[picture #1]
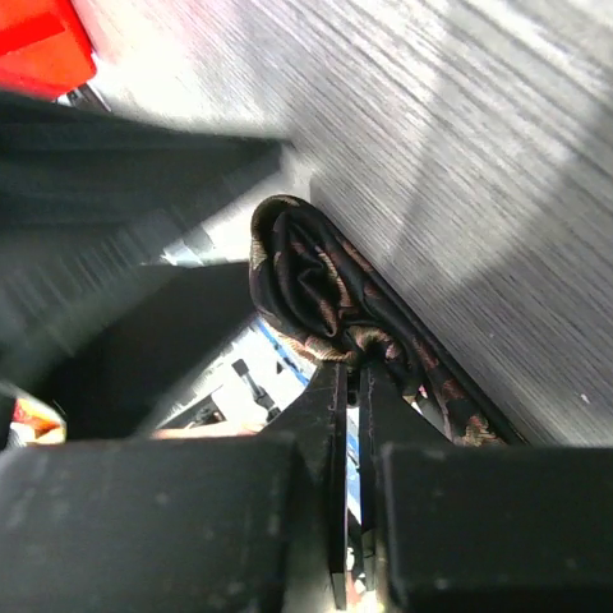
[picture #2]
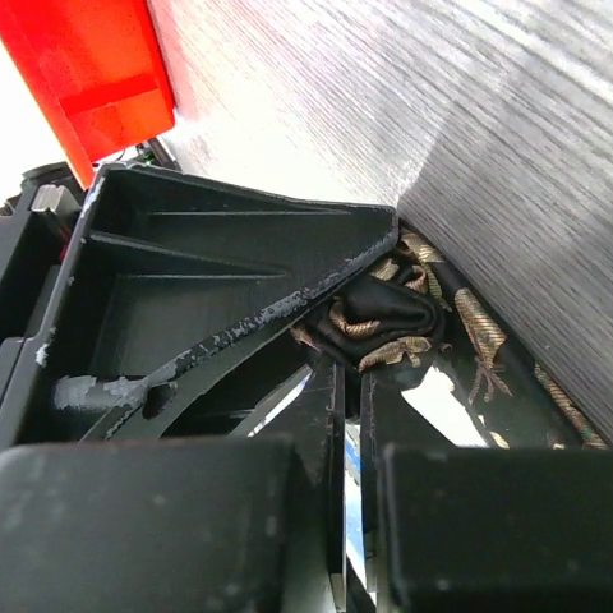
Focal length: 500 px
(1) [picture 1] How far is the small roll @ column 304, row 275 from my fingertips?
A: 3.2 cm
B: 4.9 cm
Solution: A
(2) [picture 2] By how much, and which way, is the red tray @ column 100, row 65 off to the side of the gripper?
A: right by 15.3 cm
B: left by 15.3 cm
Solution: B
